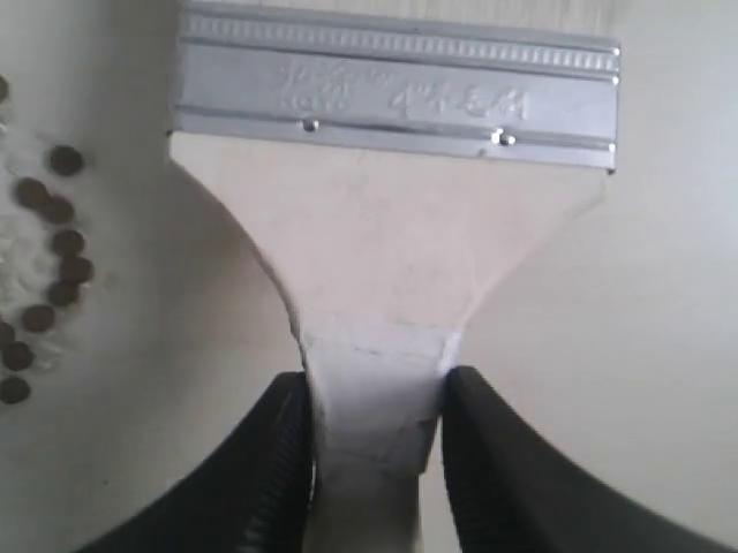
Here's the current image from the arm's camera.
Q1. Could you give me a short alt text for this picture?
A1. Black gripper holding a wide brush by its handle

Q2. Is it pixel 49,188 or pixel 435,304 that's closer to the camera? Use a full sentence.
A2. Checking pixel 49,188 against pixel 435,304, the one with less depth is pixel 435,304.

Q3. State how much farther from the camera pixel 137,280 is than the silver ferrule at pixel 392,99. (Unit: cm) Use a full sentence.
A3. Pixel 137,280 sits deeper in the scene than the silver ferrule at pixel 392,99, by 6.6cm.

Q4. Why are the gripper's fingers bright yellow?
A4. They aren't; they're black.

Q5. What distance separates the paint brush at pixel 392,241 from the camera? (Unit: cm) Use a full sentence.
A5. The distance from the camera to the paint brush at pixel 392,241 is 9.7cm.

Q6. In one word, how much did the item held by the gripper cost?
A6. Unknown

